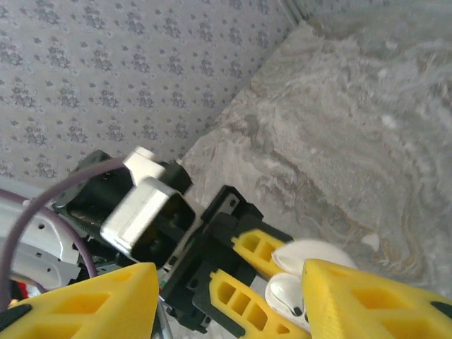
1. I want to know the distance between the gripper fingertips and the earbud @ x=286, y=291.
A: 1 cm B: 6 cm C: 3 cm D: 14 cm
B
